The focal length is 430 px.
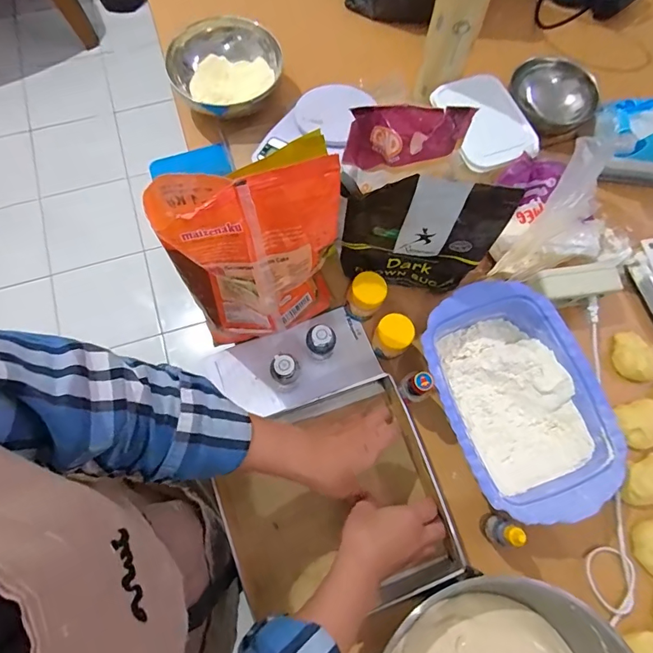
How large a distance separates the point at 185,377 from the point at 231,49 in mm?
572

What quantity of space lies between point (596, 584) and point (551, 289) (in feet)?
1.142

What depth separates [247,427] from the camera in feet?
1.248

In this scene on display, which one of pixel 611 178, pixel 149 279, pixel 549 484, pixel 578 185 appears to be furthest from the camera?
pixel 149 279

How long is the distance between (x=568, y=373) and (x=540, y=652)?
290 millimetres

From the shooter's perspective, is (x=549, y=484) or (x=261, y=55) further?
(x=261, y=55)

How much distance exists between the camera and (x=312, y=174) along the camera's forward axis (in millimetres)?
356

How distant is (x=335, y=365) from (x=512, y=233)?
0.301 metres

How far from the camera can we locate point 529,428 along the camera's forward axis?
0.523 metres

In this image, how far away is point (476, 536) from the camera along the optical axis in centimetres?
50.9

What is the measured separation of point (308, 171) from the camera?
35.5cm

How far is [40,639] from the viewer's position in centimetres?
13.9

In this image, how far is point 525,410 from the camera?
0.529 meters

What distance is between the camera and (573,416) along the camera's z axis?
0.519 meters

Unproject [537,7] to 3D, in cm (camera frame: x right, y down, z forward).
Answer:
(38.1, -57.5, 77.2)

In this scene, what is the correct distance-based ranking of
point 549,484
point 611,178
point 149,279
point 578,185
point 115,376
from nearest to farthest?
point 115,376 → point 549,484 → point 578,185 → point 611,178 → point 149,279

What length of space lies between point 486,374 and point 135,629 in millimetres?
442

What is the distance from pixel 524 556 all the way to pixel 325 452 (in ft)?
0.962

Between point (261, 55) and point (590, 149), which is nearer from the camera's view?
point (590, 149)

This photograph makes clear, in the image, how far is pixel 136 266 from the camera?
1443 millimetres

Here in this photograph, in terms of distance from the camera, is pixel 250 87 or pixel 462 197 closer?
pixel 462 197

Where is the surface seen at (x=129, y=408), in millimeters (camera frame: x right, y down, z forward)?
(-146, 61, 318)

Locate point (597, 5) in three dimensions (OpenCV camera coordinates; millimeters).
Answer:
(478, -565, 754)
